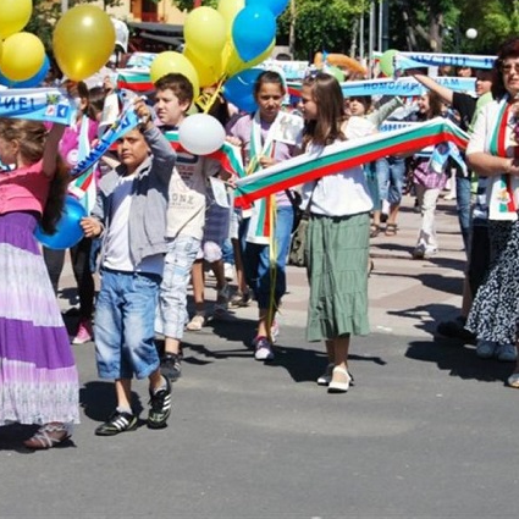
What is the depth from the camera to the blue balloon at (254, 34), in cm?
860.2
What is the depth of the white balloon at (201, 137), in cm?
739.8
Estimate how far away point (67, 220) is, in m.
7.121
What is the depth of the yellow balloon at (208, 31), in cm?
853.1
